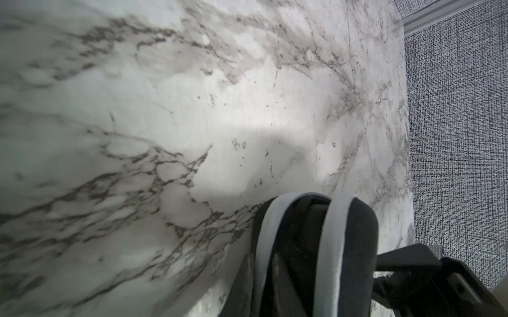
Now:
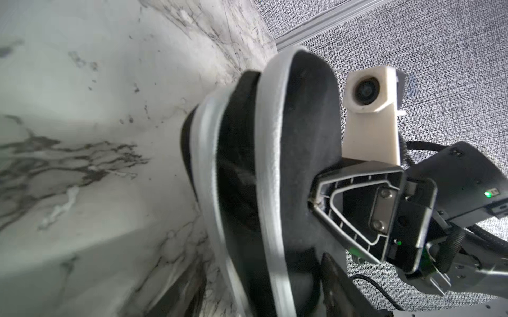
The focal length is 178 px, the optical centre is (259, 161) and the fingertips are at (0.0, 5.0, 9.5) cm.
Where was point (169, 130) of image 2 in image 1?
[285, 182]
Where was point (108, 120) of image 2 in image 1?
[248, 187]
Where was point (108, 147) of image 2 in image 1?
[246, 209]
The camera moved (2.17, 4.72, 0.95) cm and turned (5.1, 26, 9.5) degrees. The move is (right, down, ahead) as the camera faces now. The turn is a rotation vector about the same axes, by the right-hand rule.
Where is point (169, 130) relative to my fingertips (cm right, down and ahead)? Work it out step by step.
In image 1: (285, 182)
Lens distortion: small
With the camera's turn undone = (285, 182) rotated by (-5.1, -26, -9.5) degrees = (207, 202)
Disparity in y = 202 − 130 = 72 px
Pixels from centre = 202 − 161 = 41 px
Depth = (focal length × move down − pixels from centre × move ahead) ÷ disparity = (178 × 4.72 − 41 × 0.95) ÷ 72 = (840.16 − 38.95) ÷ 72 = 801.21 ÷ 72 = 11.1 cm
Right of the camera = (x − centre x) × depth ÷ focal length = (169 − 259) × 11.1 ÷ 178 = -5.6 cm
Down from the camera = (y − centre y) × depth ÷ focal length = (130 − 161) × 11.1 ÷ 178 = -1.9 cm
Offset = (right, down, depth) − fingertips = (-5.6, -1.9, 11.1) − (0.0, 5.0, 9.5) = (-5.6, -6.9, 1.6) cm
Between the fingers? no
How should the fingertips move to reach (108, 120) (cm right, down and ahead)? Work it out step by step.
In image 1: (248, 187)
Lens distortion: small
With the camera's turn undone = (248, 187) rotated by (-5.1, -26, -9.5) degrees = (164, 218)
Disparity in y = 218 − 120 = 98 px
Pixels from centre = 218 − 161 = 57 px
Depth = (focal length × move down − pixels from centre × move ahead) ÷ disparity = (178 × 4.72 − 57 × 0.95) ÷ 98 = (840.16 − 54.15) ÷ 98 = 786.01 ÷ 98 = 8.0 cm
Right of the camera = (x − centre x) × depth ÷ focal length = (108 − 259) × 8.0 ÷ 178 = -6.8 cm
Down from the camera = (y − centre y) × depth ÷ focal length = (120 − 161) × 8.0 ÷ 178 = -1.8 cm
Offset = (right, down, depth) − fingertips = (-6.8, -1.8, 8.0) − (0.0, 5.0, 9.5) = (-6.8, -6.8, -1.5) cm
Between the fingers? no
